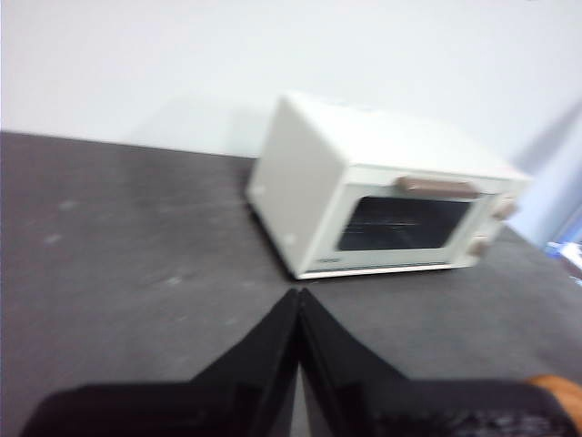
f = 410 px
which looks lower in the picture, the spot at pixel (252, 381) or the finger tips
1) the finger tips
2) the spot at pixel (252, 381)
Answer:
2) the spot at pixel (252, 381)
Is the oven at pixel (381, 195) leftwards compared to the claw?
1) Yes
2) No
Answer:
2) No
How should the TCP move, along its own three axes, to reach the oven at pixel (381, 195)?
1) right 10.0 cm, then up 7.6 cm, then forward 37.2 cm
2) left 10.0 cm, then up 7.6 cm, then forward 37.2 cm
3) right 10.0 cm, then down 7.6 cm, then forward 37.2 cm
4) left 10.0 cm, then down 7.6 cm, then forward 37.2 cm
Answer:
3) right 10.0 cm, then down 7.6 cm, then forward 37.2 cm
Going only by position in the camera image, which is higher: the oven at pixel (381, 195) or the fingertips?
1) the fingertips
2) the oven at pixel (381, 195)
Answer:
2) the oven at pixel (381, 195)
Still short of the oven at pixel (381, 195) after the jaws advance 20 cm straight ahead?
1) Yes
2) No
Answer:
1) Yes
